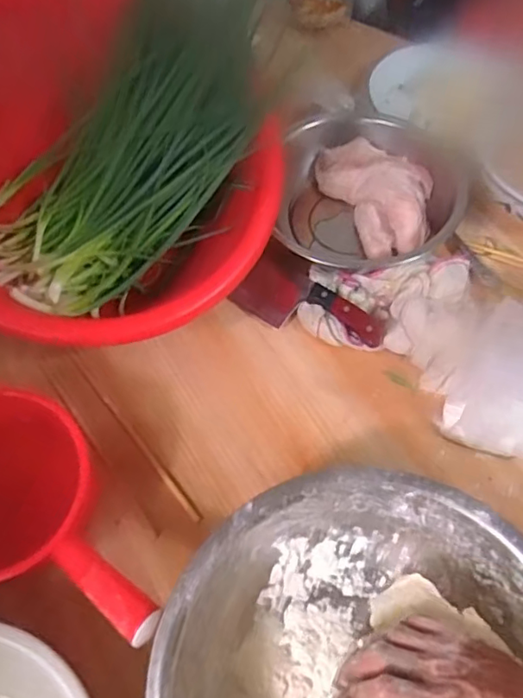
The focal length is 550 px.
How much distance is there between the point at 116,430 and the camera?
0.646m

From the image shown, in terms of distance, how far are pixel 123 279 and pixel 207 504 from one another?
11.88 inches

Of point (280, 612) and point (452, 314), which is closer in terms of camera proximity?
point (280, 612)

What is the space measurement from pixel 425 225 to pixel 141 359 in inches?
16.23

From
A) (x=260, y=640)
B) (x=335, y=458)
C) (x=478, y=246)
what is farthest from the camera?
(x=478, y=246)

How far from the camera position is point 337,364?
69.9cm

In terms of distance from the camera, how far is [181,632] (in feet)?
1.536

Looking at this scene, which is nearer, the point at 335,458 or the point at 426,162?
the point at 335,458

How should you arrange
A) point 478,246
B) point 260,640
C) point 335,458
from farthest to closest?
point 478,246, point 335,458, point 260,640

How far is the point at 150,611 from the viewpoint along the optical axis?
1.531ft

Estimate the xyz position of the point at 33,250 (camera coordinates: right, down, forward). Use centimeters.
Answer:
(-28.5, -12.3, 69.3)

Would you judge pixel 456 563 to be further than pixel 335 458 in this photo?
No

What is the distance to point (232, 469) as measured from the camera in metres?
0.634

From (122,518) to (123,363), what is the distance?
0.185 meters

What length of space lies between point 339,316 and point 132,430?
287 mm

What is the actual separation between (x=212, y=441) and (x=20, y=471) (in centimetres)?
20.7

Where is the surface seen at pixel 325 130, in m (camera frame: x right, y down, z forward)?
(0.093, -0.314, 0.799)

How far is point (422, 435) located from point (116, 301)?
0.413 m

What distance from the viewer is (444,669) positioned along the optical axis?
420mm

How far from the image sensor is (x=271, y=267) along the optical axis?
0.781 metres

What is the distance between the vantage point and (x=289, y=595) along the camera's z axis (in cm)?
57.3

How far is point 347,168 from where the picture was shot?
31.24 inches

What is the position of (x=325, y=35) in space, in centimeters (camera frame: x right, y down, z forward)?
(11.7, -57.1, 101.2)
